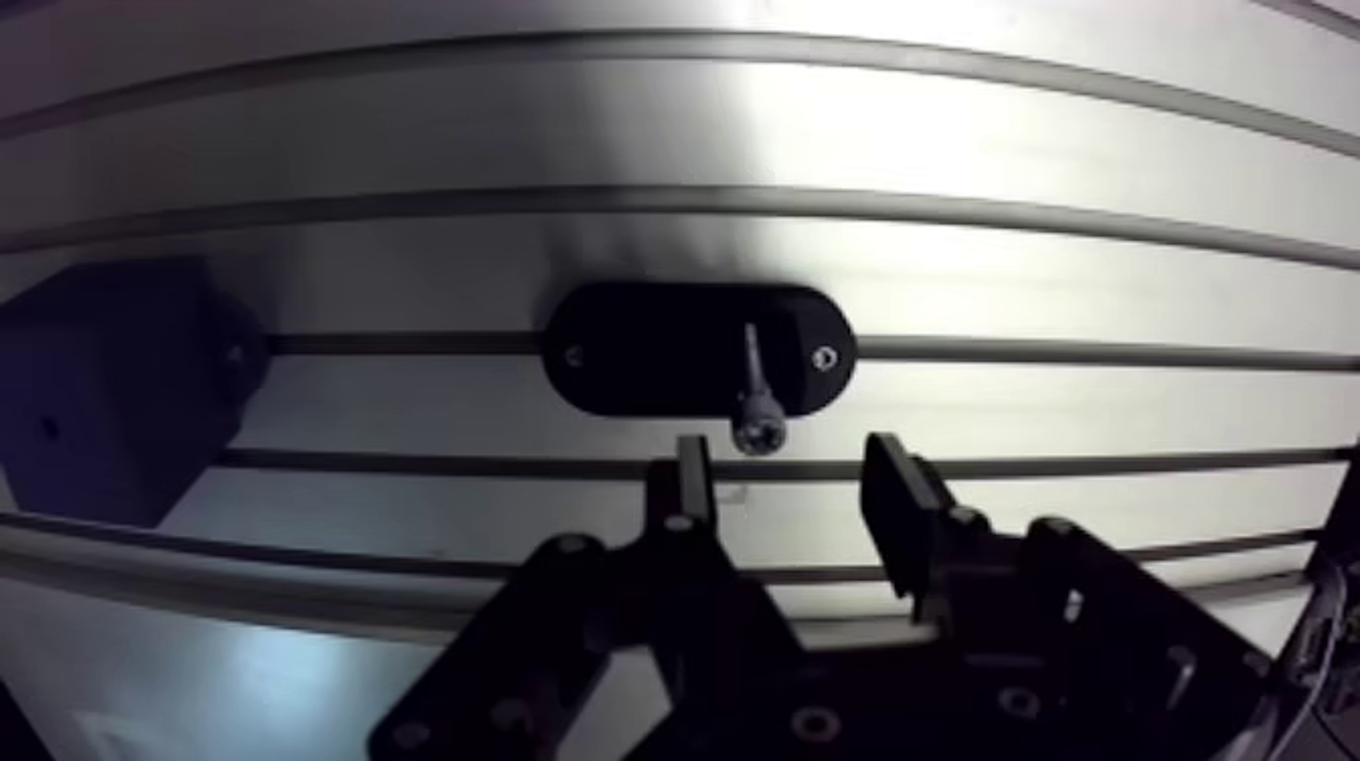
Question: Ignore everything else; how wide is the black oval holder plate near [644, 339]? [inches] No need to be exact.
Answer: about 2 in

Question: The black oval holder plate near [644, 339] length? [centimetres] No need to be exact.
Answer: about 10 cm

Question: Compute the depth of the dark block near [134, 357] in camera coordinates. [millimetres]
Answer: about 210 mm

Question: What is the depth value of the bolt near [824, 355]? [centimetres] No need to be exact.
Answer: about 25 cm

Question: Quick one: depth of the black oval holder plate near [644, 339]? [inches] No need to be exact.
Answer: about 10 in

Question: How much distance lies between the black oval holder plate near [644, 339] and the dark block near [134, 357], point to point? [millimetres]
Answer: about 169 mm

